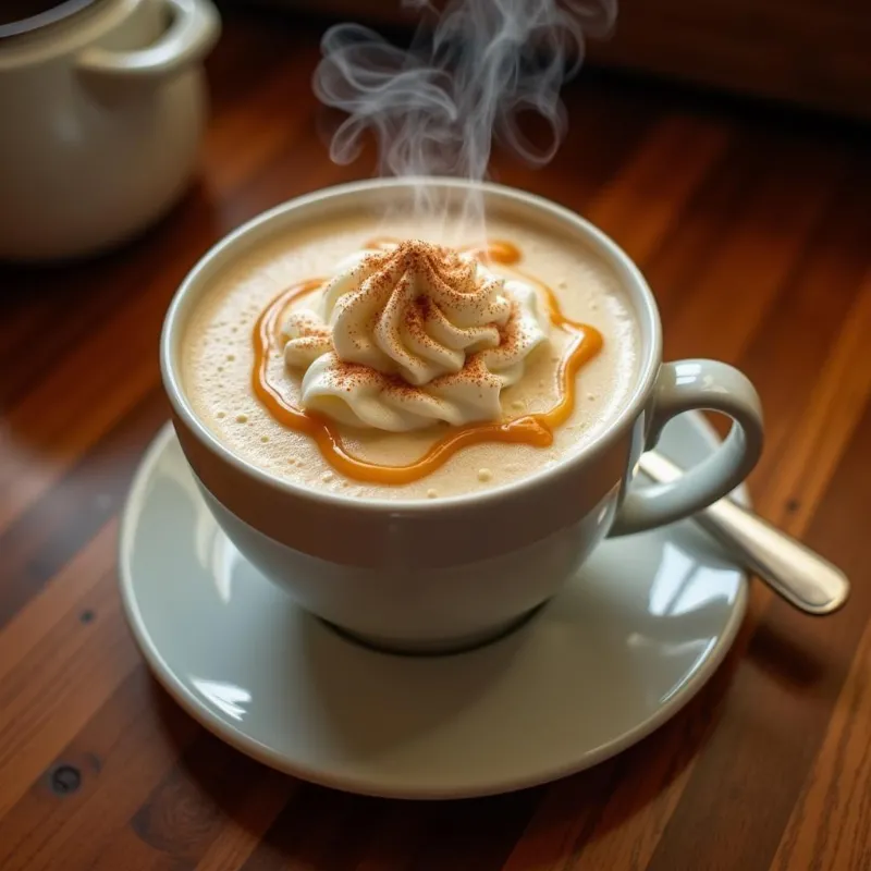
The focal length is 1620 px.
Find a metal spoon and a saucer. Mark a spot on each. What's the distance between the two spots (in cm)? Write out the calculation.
Metal spoon: pixel (763, 549), depth: about 39.5 cm
Saucer: pixel (425, 701), depth: about 36.9 cm
Gap in the image plane: about 8.9 cm
Depth gap = 39.5 - 36.9 = 2.6 cm
Straight-line distance = sqrt(gap in the image plane^2 + depth gap^2) = sqrt(8.9^2 + 2.6^2) = 9.3 cm
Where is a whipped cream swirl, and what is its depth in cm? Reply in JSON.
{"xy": [412, 339], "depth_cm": 36.1}
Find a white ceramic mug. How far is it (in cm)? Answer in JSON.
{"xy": [475, 532], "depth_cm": 33.1}
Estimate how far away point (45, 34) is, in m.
0.465
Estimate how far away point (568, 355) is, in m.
0.368
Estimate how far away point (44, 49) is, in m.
0.465
